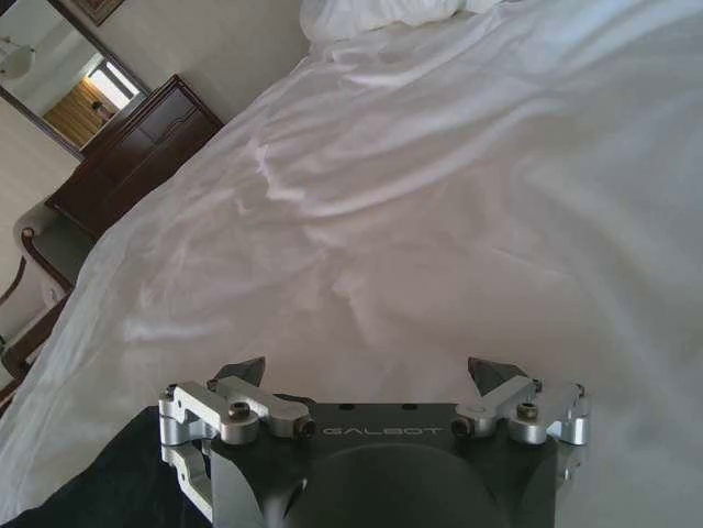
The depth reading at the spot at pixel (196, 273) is fifty-five centimetres.
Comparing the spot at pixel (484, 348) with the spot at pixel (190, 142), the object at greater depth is the spot at pixel (190, 142).
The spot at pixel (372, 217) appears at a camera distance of forty centimetres.
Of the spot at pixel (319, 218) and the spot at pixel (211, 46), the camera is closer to the spot at pixel (319, 218).
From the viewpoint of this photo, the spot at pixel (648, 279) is nineteen centimetres away.
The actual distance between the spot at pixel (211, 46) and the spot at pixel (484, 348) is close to three hundred thirty centimetres.
